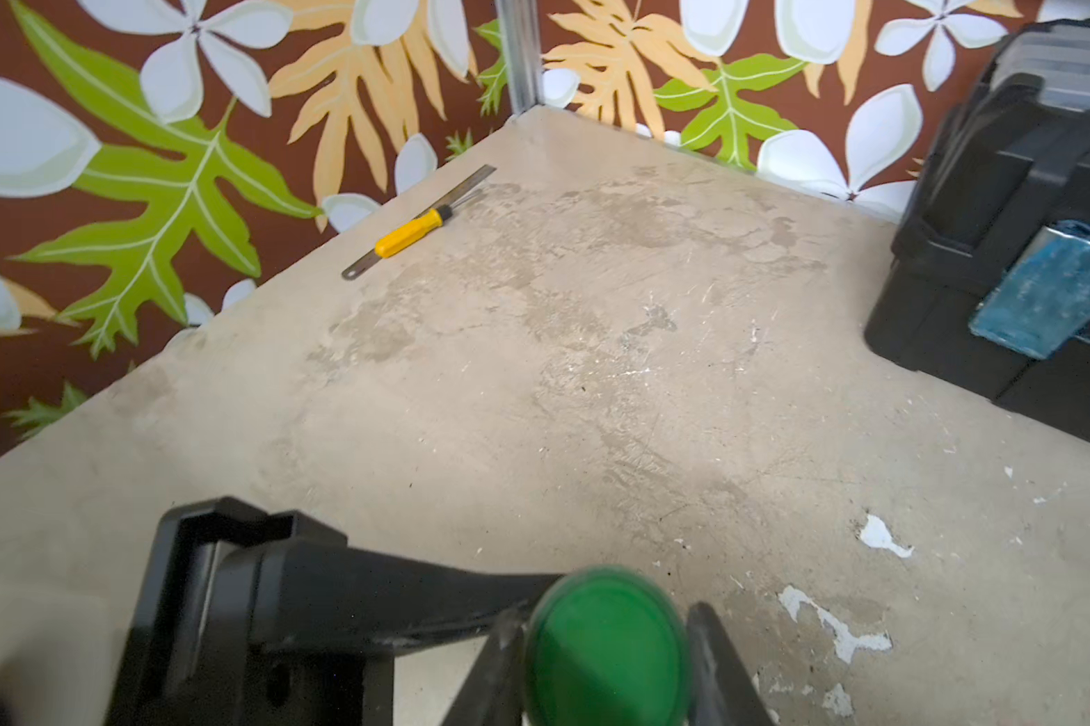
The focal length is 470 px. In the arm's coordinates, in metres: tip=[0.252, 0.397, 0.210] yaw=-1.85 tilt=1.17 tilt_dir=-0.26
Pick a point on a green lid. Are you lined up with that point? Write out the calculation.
Green lid: pixel (607, 648)
Going straight down, the gripper lands at: (600, 635)
Gap right in the picture ≈ 0.002 m
Gap up in the picture ≈ -0.004 m
Picture right, in the arm's axes = (cos(yaw), sin(yaw)) = (cos(-1.85), sin(-1.85)) = (-0.276, -0.961)
Picture up, in the arm's axes = (-sin(yaw), cos(yaw)) = (0.961, -0.276)
Move = gap right × picture right + gap up × picture up = 0.002 × (-0.276, -0.961) + (-0.004) × (0.961, -0.276) = (-0.004, -0.001) m
New position = tip + move = (0.252, 0.397) + (-0.004, -0.001) = (0.248, 0.396) m
Distance to move = √((-0.004)² + (-0.001)²) = 0.004 m
Lined up (within 0.02 m)? 0.004 < 0.02, so yes
